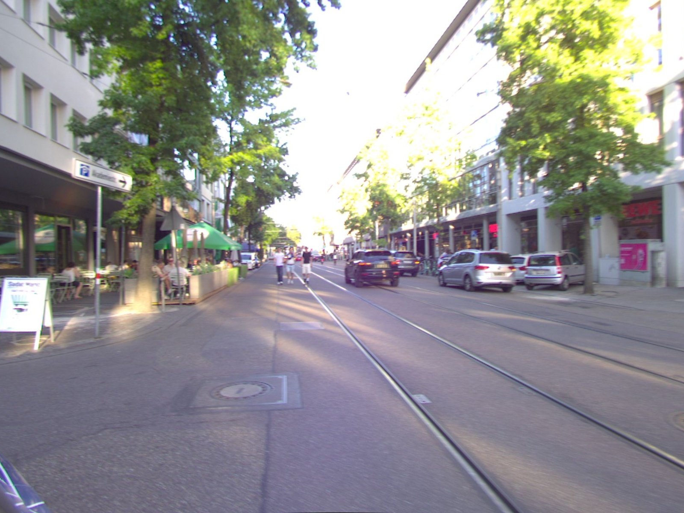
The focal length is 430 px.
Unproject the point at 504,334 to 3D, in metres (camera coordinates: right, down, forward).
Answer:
(3.10, 1.44, 8.17)

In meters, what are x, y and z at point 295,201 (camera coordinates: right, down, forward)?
(-4.83, -5.62, 44.40)

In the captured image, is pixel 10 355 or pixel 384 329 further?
pixel 384 329

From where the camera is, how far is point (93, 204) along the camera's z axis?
16.6 metres

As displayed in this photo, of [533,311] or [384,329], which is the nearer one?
[384,329]

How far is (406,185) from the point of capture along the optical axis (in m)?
30.1

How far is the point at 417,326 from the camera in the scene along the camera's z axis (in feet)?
30.3

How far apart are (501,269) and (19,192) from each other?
16.5 metres

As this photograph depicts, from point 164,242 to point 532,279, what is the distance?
17.7 metres

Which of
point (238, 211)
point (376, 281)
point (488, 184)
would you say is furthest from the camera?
point (238, 211)

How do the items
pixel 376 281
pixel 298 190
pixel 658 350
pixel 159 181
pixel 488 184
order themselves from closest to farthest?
pixel 658 350 < pixel 159 181 < pixel 376 281 < pixel 488 184 < pixel 298 190

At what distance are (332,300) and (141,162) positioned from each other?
716cm

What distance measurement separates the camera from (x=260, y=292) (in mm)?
18803

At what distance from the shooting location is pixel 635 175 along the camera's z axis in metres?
14.6

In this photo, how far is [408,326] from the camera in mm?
9169

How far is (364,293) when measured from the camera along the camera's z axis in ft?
56.1

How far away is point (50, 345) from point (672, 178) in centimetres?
1988

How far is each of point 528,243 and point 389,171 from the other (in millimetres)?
16140

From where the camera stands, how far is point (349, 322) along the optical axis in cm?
980

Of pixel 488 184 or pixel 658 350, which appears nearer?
pixel 658 350

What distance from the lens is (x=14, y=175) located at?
35.1ft

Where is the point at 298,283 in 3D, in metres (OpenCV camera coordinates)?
(-2.38, 1.46, 23.39)

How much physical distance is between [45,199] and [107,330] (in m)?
8.64
